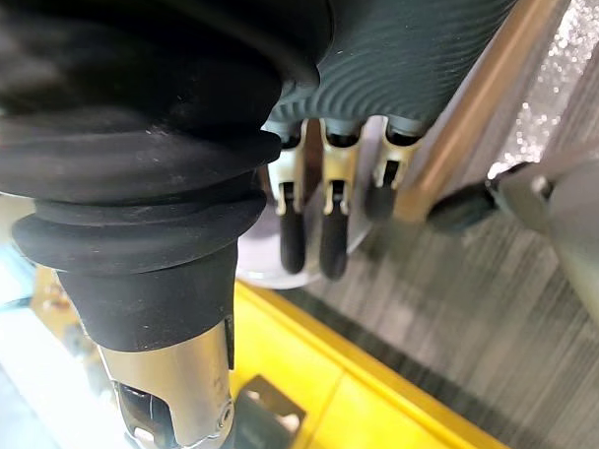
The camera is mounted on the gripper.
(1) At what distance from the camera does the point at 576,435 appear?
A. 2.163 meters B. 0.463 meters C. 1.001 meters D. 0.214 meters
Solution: B
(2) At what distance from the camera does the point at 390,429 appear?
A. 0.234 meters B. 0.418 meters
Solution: B
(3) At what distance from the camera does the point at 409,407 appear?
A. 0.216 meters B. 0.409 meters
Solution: B
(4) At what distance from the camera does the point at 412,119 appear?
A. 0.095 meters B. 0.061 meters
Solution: A
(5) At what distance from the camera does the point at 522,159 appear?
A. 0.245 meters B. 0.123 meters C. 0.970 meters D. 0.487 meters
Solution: D
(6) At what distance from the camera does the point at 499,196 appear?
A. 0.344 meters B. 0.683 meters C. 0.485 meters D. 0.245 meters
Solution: C
